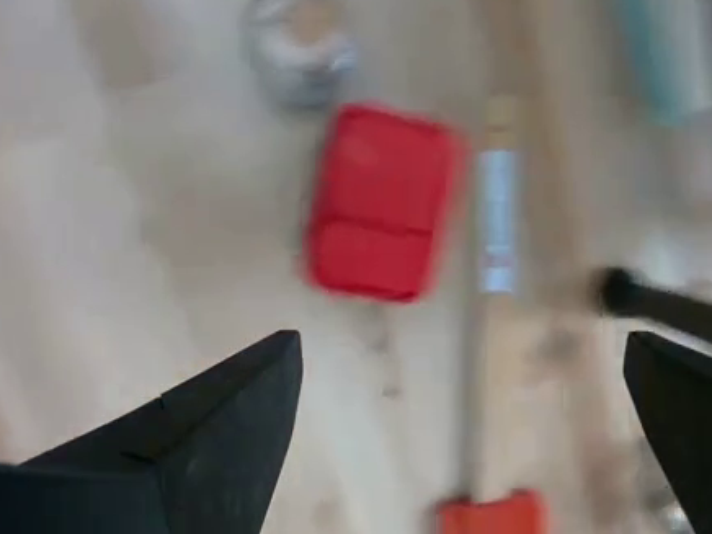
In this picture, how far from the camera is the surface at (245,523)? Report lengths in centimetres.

approximately 8.4 cm

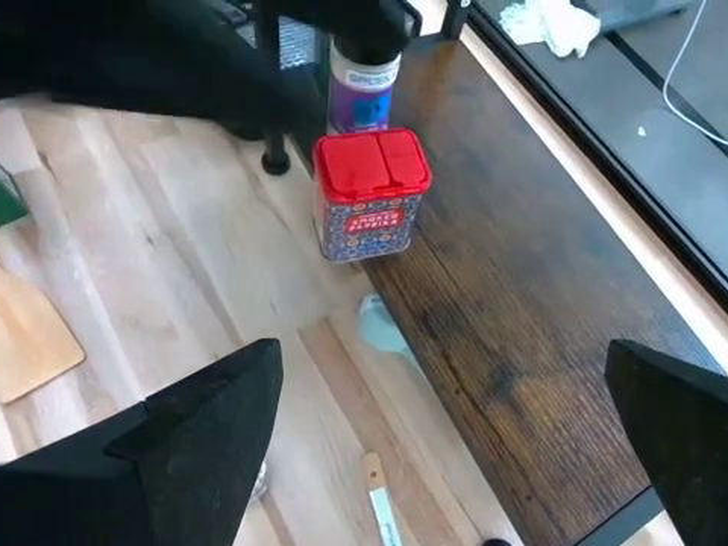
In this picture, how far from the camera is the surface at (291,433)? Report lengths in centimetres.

approximately 40.4 cm

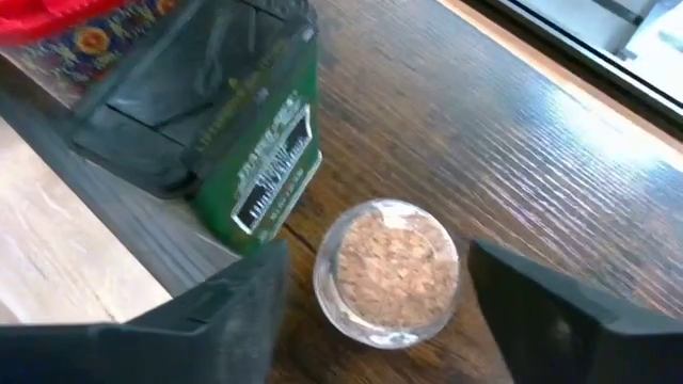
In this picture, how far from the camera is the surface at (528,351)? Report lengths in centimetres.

approximately 7.6 cm

